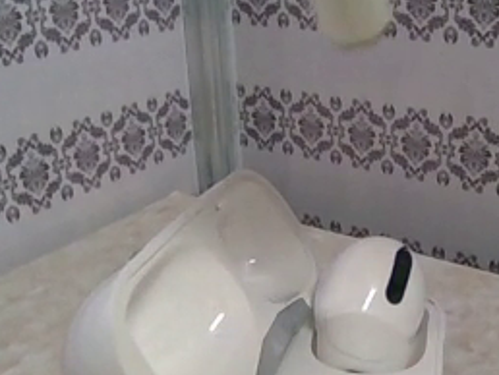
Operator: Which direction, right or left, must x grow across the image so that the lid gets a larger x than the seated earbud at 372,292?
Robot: Left
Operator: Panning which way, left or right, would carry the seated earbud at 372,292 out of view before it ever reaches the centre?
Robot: Left
